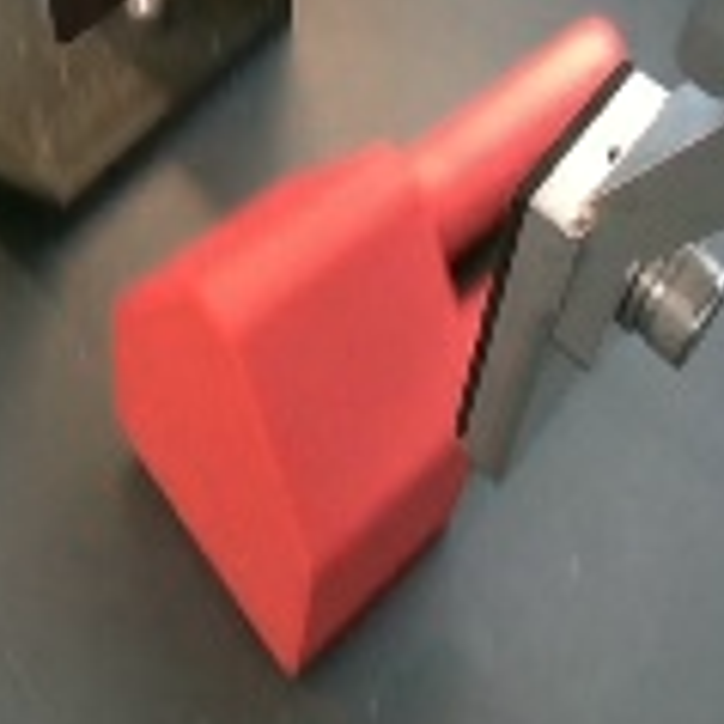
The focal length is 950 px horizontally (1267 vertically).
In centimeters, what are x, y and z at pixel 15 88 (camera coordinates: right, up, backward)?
(-8.3, 4.9, -21.9)

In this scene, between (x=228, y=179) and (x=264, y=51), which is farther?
(x=264, y=51)

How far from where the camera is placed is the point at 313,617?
15.2cm

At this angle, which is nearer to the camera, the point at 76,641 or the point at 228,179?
the point at 76,641

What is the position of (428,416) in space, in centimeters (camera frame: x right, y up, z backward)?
(1.0, -0.7, -15.6)

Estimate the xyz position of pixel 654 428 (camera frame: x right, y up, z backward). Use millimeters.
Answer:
(57, -10, -198)

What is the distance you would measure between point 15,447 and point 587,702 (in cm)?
11.2

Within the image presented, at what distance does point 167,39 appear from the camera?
0.754 ft

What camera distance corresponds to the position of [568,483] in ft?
0.626

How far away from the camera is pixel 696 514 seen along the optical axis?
0.190 m

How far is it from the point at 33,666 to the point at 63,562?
0.052ft

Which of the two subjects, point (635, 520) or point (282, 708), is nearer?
point (282, 708)

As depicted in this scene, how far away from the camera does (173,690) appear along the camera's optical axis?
0.535ft

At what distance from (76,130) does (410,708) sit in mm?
122

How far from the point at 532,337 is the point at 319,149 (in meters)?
0.108

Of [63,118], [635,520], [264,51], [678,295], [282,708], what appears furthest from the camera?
[264,51]

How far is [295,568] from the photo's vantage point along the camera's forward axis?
0.145m

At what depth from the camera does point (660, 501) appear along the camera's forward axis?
19.1cm

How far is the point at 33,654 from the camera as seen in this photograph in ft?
0.536

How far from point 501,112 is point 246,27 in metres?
0.084

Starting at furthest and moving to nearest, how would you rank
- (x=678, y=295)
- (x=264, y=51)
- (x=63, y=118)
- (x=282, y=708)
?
1. (x=264, y=51)
2. (x=63, y=118)
3. (x=282, y=708)
4. (x=678, y=295)

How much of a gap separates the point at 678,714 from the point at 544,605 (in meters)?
0.025

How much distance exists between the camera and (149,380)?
0.161 meters
